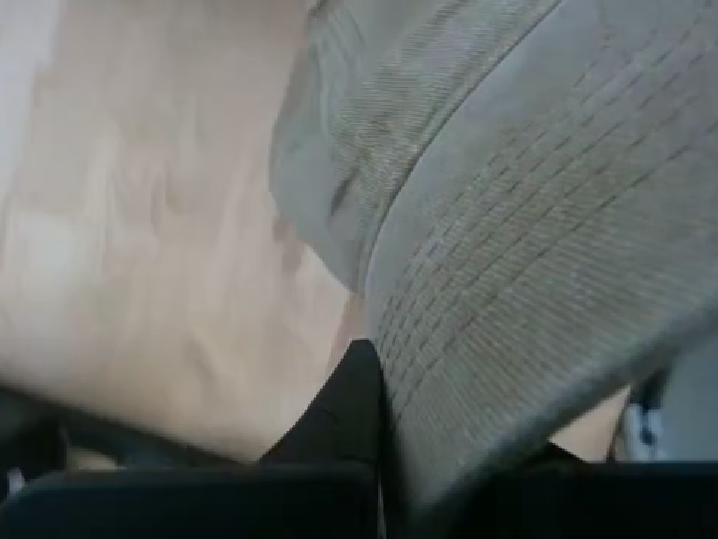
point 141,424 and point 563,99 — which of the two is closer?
point 563,99

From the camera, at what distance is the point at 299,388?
310mm

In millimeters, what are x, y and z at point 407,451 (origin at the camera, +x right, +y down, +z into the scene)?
(7, 28, 75)

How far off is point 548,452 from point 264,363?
26.6 centimetres

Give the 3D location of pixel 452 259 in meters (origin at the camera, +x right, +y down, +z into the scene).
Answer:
(0.016, -0.002, 0.082)

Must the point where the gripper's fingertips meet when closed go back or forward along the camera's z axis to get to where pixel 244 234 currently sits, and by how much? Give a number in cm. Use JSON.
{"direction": "forward", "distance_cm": 19.7}

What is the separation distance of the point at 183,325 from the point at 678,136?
0.300 meters

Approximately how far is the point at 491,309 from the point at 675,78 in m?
0.038

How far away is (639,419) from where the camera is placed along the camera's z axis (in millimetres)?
297

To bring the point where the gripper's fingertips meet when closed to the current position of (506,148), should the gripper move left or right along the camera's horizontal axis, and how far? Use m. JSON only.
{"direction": "right", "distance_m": 0.020}

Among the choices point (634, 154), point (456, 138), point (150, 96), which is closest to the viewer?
point (634, 154)

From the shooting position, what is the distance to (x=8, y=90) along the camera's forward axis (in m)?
0.310

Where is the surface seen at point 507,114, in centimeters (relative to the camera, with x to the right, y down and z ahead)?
(2.5, -2.6, 8.3)

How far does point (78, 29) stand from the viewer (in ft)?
1.000

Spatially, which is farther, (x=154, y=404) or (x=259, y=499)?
(x=154, y=404)

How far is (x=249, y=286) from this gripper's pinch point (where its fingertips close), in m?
0.213

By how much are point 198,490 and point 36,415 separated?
30.0 cm

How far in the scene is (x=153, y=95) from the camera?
0.999 feet

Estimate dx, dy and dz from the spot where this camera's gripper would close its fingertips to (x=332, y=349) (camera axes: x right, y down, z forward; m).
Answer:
(-0.021, 0.030, 0.197)

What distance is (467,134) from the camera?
0.089m

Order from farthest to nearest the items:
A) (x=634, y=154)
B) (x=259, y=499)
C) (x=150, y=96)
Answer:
(x=150, y=96)
(x=634, y=154)
(x=259, y=499)

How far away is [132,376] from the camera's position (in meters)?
0.318

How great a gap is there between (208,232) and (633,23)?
0.898 feet

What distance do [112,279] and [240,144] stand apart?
124 mm

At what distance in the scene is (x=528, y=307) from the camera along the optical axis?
7.0 centimetres

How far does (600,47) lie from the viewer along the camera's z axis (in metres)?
0.073

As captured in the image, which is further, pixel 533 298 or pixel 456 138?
pixel 456 138
